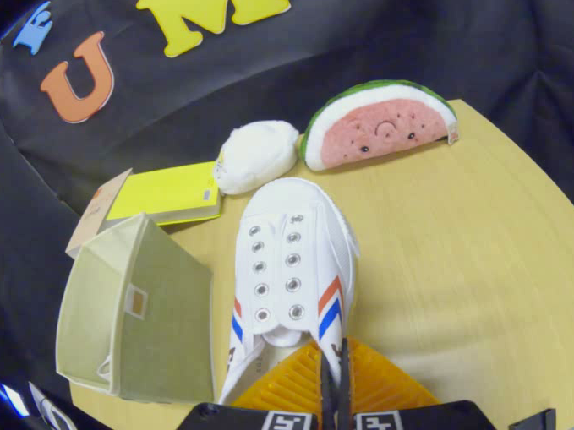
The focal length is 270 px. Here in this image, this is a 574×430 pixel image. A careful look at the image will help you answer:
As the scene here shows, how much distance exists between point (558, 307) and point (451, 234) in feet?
0.643

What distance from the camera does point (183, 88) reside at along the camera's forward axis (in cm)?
63.2

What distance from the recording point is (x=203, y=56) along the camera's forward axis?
571 mm

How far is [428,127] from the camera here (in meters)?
0.415

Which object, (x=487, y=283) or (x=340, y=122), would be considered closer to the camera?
(x=487, y=283)

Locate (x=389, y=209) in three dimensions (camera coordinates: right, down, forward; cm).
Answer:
(15.8, -1.2, 40.2)

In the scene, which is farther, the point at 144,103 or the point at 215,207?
the point at 144,103

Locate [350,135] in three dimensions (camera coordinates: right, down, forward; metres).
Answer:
(0.104, -0.158, 0.442)

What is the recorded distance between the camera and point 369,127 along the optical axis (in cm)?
42.7

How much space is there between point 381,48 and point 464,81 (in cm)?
28.4

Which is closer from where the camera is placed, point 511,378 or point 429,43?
point 511,378

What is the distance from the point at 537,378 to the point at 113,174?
45.61 inches

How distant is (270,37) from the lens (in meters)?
0.547

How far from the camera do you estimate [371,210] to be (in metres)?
0.415

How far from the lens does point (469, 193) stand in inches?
13.93

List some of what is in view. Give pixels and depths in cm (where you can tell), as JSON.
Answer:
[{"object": "storage box", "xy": [138, 314], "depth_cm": 25.8}, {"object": "shoe", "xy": [291, 263]}, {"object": "watermelon-slice plush", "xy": [379, 126], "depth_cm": 42.4}, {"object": "round fluffy white ball", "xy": [255, 155], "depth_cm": 49.7}, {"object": "table", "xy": [489, 254], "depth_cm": 27.6}, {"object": "flat yellow booklet", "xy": [166, 193], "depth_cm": 55.9}]

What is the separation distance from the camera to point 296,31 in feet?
1.754

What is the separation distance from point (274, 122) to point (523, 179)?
0.491m
